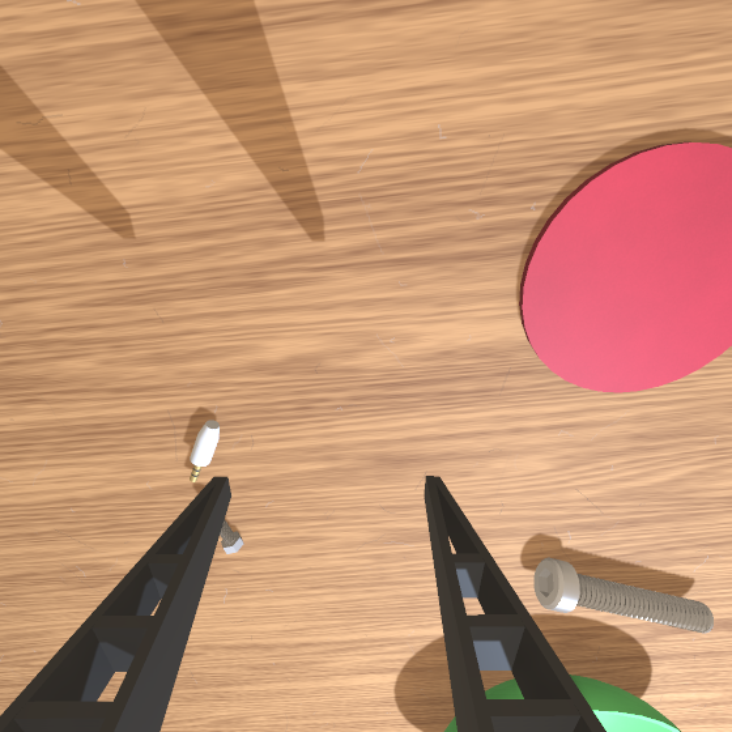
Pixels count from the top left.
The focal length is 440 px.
The vector from the plug at pixel (204,447) to the coaster at pixel (635,271) has a length of 18.5 cm.
Checking the bolt at pixel (615,598) against point (59,182), the one with less depth is point (59,182).
Measured from the camera, the coaster at pixel (635,271) is 15.9 cm away.
The distance between the lens and the plug at pixel (204,447) is 19.1 cm.
Relative to the camera, point (537,113) sits at a depth of 13.9 cm.
